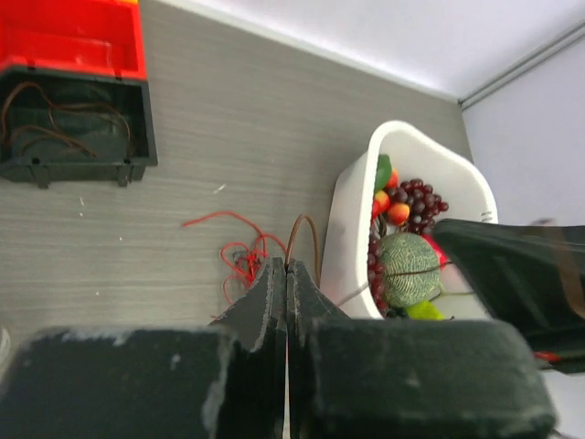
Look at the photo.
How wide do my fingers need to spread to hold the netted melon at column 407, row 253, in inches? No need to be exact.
The real width of the netted melon at column 407, row 253 is roughly 3 inches.
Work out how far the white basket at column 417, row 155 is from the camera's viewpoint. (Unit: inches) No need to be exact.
In this image, the depth of the white basket at column 417, row 155 is roughly 25 inches.
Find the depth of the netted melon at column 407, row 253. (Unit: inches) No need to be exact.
Measured from the camera, the netted melon at column 407, row 253 is 21 inches away.
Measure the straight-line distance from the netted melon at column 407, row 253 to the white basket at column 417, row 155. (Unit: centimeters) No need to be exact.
A straight line from the netted melon at column 407, row 253 to the white basket at column 417, row 155 would be 19 centimeters long.
